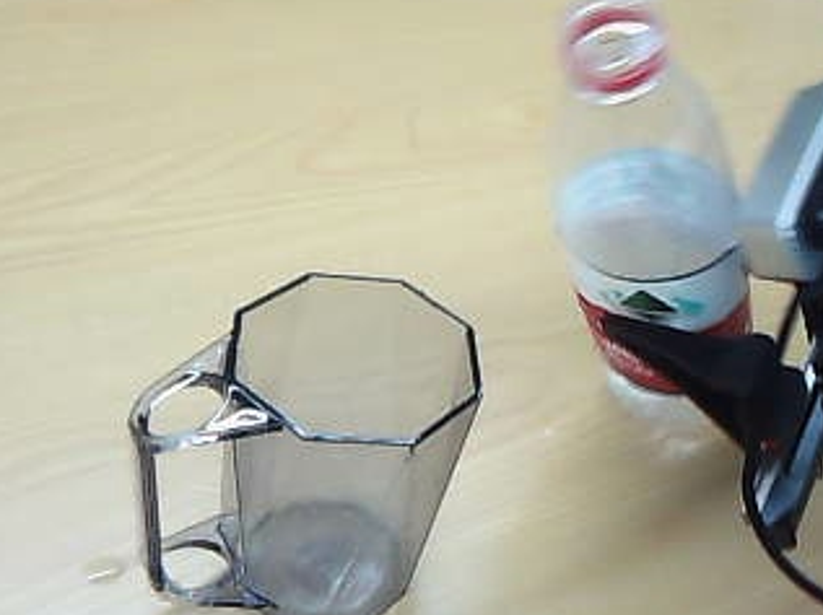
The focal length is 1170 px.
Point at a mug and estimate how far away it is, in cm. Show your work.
Position in the image: (346, 380)
Endpoints: (228, 604), (356, 275)
Size in pixels = sqrt((356 - 228)^2 + (604 - 275)^2) = 353 px
Physical size ≈ 11.7 cm
Distance = focal length * physical size / size in pixels = 1170 * 11.7 / 353 = 38.8 cm
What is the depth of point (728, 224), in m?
0.409
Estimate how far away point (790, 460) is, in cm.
40.0
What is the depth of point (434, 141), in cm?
67.4
